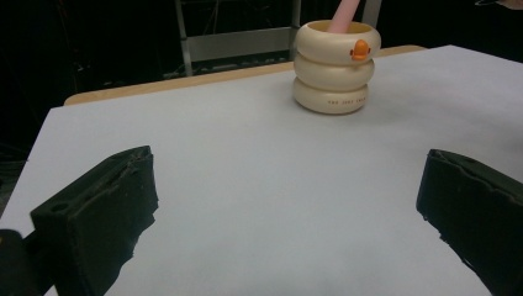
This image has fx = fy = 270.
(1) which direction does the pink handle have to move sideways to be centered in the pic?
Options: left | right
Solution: left
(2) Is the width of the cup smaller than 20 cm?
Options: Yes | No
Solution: Yes
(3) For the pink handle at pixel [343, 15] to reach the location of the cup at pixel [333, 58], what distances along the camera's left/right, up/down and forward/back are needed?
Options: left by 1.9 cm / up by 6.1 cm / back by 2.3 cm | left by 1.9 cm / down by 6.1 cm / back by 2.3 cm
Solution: left by 1.9 cm / down by 6.1 cm / back by 2.3 cm
